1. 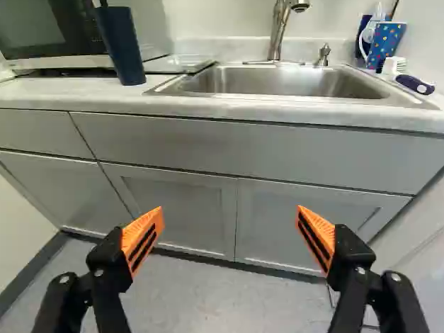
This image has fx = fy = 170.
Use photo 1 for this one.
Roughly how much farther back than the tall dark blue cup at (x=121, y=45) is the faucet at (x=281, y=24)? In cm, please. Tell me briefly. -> 17.8 centimeters, approximately.
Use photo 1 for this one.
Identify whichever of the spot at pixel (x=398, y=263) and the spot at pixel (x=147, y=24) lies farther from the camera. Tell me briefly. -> The spot at pixel (x=147, y=24).
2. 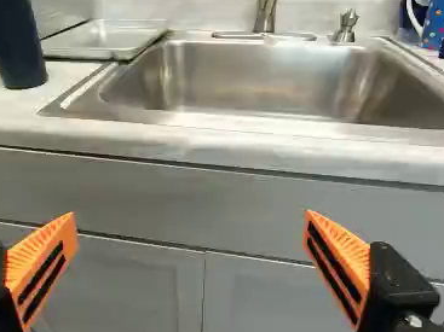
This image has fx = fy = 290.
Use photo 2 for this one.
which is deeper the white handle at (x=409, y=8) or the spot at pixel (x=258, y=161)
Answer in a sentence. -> That would be the white handle at (x=409, y=8).
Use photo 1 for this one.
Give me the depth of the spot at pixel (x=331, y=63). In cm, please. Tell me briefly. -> About 76.7 centimeters from the camera.
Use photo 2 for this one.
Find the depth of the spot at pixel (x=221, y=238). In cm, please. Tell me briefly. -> 47.8 centimeters, roughly.
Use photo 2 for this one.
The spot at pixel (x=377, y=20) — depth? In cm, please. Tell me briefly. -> 80.4 centimeters from the camera.
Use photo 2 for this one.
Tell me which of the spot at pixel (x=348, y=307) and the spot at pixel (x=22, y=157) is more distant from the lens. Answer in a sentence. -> It's the spot at pixel (x=22, y=157).
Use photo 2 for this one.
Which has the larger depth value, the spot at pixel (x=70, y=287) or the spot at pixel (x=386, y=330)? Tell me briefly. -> Looks like the spot at pixel (x=70, y=287).
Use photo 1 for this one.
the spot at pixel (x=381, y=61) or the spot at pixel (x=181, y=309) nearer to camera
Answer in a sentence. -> Pretty sure it's the spot at pixel (x=381, y=61).
